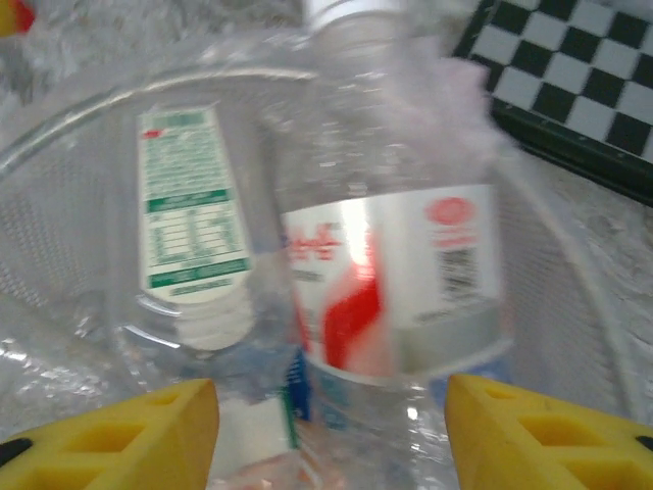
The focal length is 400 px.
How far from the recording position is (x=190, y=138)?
138mm

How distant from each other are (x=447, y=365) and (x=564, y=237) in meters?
0.067

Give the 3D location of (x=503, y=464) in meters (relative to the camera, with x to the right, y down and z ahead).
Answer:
(0.029, 0.037, 0.066)

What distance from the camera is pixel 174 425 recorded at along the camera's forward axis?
0.231 ft

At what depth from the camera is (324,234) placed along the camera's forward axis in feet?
0.355

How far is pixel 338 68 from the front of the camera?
4.74 inches

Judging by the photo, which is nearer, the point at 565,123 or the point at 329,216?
the point at 329,216

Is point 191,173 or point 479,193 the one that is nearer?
point 479,193

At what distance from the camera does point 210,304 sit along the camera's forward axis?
0.119 m

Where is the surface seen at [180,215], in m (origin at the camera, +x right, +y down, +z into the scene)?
(-0.047, -0.009, 0.126)

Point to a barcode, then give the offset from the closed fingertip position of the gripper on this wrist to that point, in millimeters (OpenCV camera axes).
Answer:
(459,268), offset (34, -29, 12)

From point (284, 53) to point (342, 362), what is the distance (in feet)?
0.366

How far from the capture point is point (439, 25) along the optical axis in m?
0.486

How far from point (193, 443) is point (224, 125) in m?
0.103

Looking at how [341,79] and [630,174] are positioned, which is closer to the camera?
[341,79]

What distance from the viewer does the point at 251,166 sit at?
5.29 inches

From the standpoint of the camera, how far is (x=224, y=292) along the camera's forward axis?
11.9 centimetres
